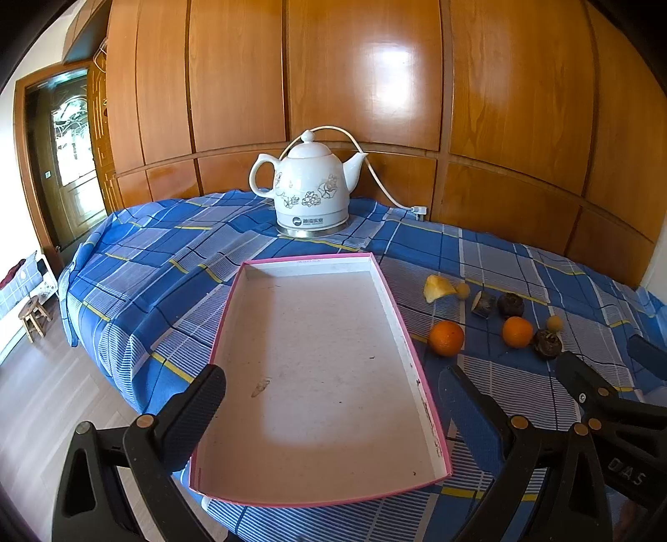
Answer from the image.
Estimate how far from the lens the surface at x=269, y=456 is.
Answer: About 17.0 cm
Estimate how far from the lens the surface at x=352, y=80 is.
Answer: About 43.0 cm
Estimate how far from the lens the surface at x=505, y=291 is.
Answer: About 34.3 cm
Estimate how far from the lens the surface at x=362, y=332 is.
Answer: About 27.7 cm
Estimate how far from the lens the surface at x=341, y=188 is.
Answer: About 44.1 cm
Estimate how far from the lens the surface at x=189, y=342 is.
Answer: About 26.5 cm
